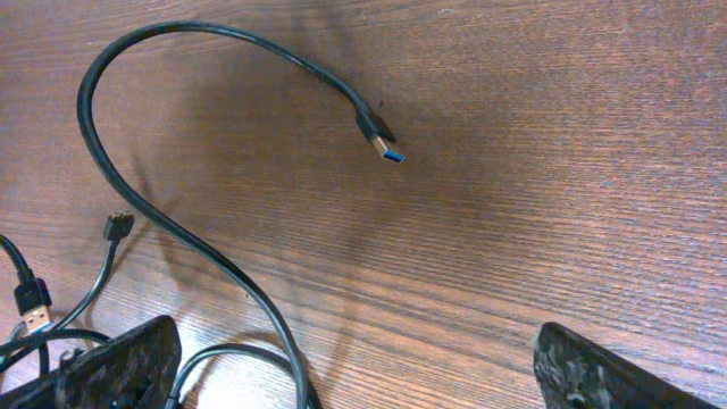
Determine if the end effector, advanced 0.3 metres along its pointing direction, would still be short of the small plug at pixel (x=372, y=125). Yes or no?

no

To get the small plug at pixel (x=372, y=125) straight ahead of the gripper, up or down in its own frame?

up

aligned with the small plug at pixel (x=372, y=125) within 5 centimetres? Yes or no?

yes

